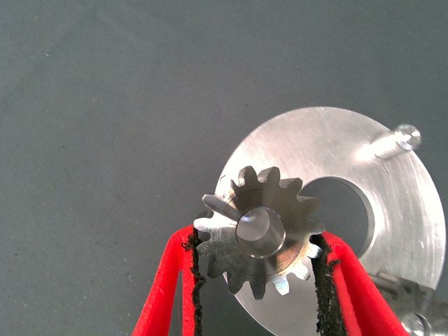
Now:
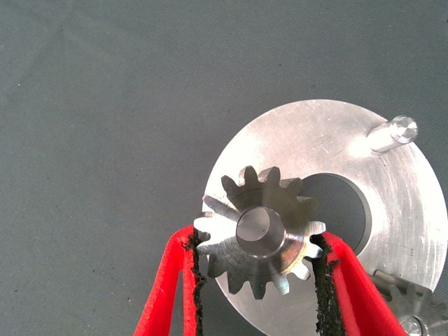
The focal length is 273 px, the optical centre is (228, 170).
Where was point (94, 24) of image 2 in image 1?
[128, 9]
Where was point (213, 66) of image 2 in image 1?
[236, 62]
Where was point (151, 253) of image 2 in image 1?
[156, 232]
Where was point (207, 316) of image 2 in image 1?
[204, 300]
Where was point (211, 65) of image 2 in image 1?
[234, 61]
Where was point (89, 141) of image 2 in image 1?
[109, 117]
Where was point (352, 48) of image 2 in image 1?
[366, 63]
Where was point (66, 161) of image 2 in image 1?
[83, 133]
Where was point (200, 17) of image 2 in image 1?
[228, 15]
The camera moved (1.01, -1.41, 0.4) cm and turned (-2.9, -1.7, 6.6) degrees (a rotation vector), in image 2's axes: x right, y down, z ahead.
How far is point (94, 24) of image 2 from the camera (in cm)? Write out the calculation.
Match in image 1: (128, 9)
Lens distortion: small
Without the rotation = (128, 9) rotated by (2.9, 1.7, -6.6) degrees = (115, 4)
Parallax in x = 115 − 94 = 21 px
Pixels from centre = 115 − 228 = -113 px
Depth = (focal length × move right − pixels from centre × move ahead) / parallax = (273 × 1.01 − (-113) × 0.4) / 21 = (275.73 − (-45.2)) / 21 = 320.93 / 21 = 15.3 cm
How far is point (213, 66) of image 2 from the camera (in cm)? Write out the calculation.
Match in image 1: (236, 62)
Lens distortion: small
Without the rotation = (236, 62) rotated by (2.9, 1.7, -6.6) degrees = (231, 45)
Parallax in y = 45 − 66 = -21 px
Pixels from centre = 45 − 170 = -125 px
Depth = (focal length × move down − pixels from centre × move ahead) / parallax = (273 × (-1.41) − (-125) × 0.4) / (-21) = (-384.93 − (-50)) / (-21) = -334.93 / (-21) = 15.9 cm
